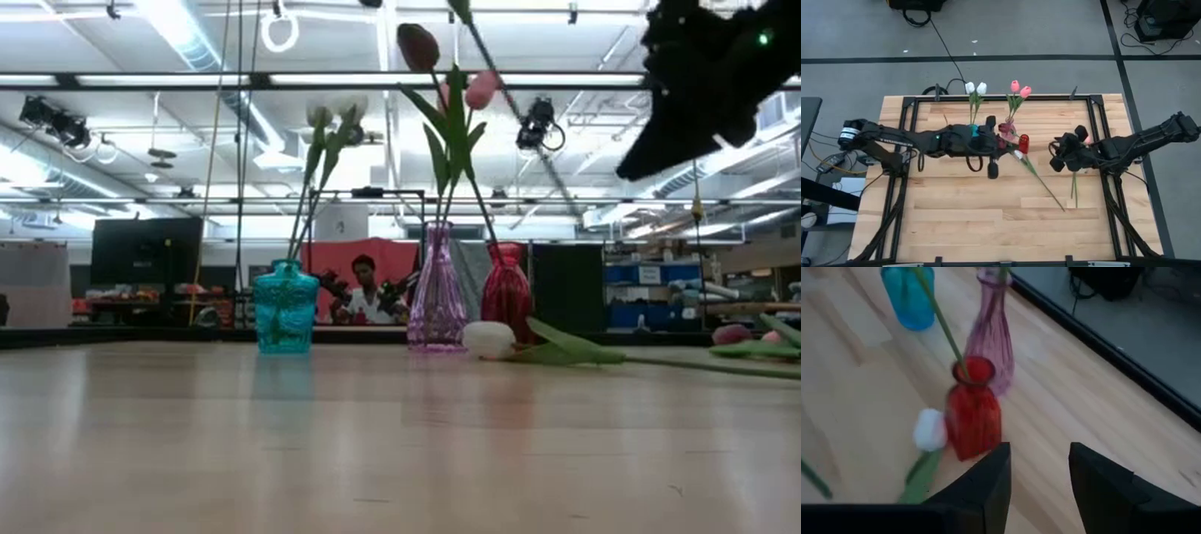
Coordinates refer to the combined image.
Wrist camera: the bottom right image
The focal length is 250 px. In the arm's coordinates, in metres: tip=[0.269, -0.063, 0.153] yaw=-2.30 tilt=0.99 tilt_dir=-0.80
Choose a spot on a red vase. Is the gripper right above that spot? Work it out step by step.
Red vase: at (970, 414)
Spot straight below the gripper: (1010, 530)
Gap right in the picture ≈ -0.045 m
Gap up in the picture ≈ 0.085 m
Picture right, in the arm's axes = (cos(yaw), sin(yaw)) = (cos(-2.30), sin(-2.30)) = (-0.666, -0.746)
Picture up, in the arm's axes = (-sin(yaw), cos(yaw)) = (0.746, -0.666)
Move = gap right × picture right + gap up × picture up = -0.045 × (-0.666, -0.746) + 0.085 × (0.746, -0.666) = (0.093, -0.023) m
Target = tip + move = (0.269, -0.063) + (0.093, -0.023) = (0.362, -0.086) m
Distance to move = √(0.093² + (-0.023)²) = 0.096 m
Lined up (within 0.02 m)? 0.096 ≥ 0.02, so no
